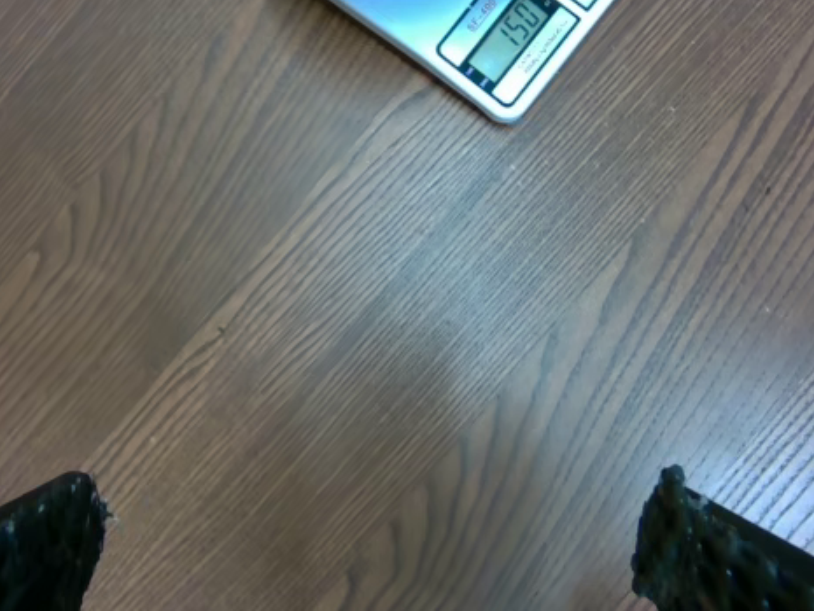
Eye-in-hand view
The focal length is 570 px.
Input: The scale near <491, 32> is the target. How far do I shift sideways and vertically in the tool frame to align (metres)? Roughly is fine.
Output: Aligning the claw with the scale near <491, 32> in the gripper frame takes 0.07 m to the right and 0.07 m up.
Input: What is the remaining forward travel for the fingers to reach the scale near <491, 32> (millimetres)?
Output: Looks like 292 mm.
